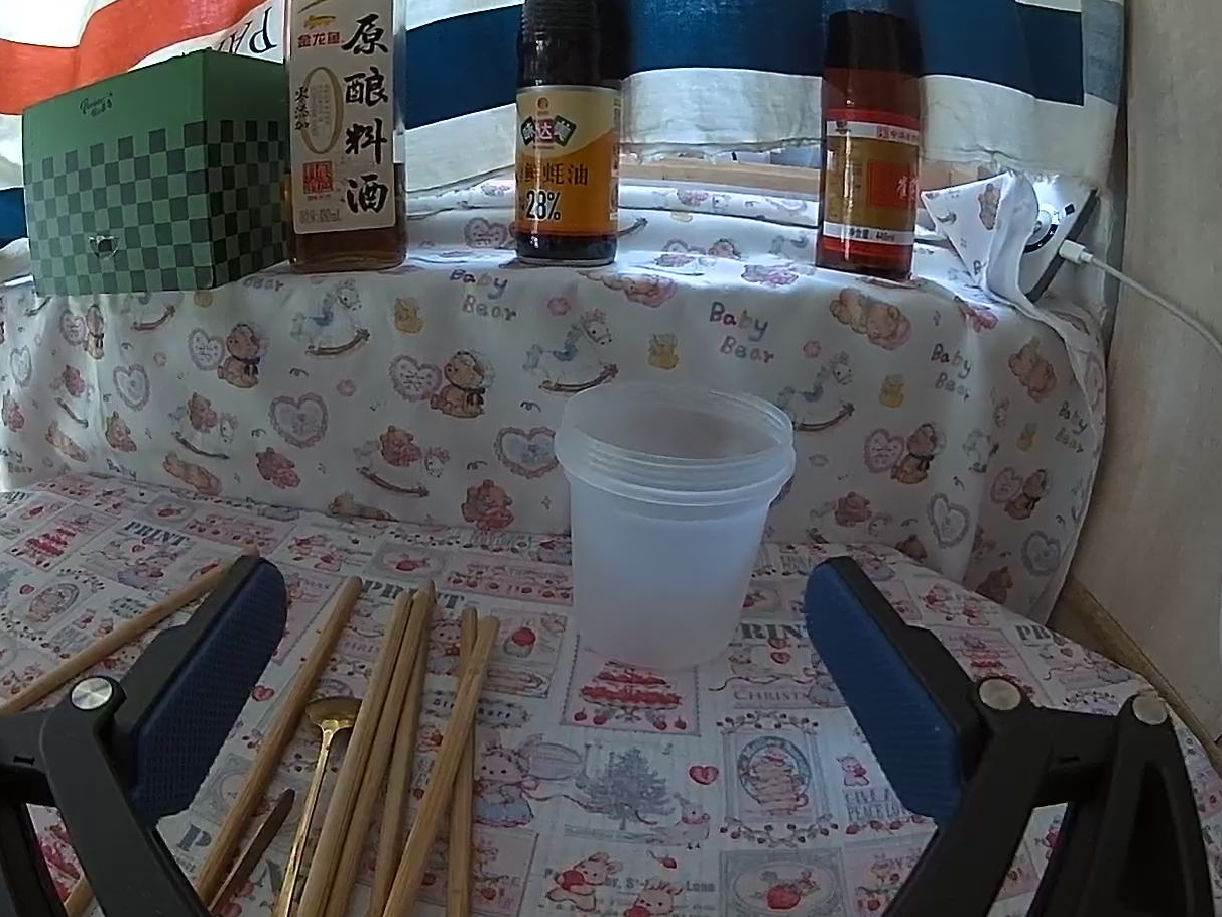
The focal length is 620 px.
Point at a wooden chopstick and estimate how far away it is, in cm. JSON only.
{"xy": [433, 810], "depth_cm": 16.6}
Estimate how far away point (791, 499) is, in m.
0.331
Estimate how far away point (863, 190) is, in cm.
31.1
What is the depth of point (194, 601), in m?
0.266
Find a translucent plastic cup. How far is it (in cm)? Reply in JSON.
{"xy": [679, 473], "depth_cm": 20.7}
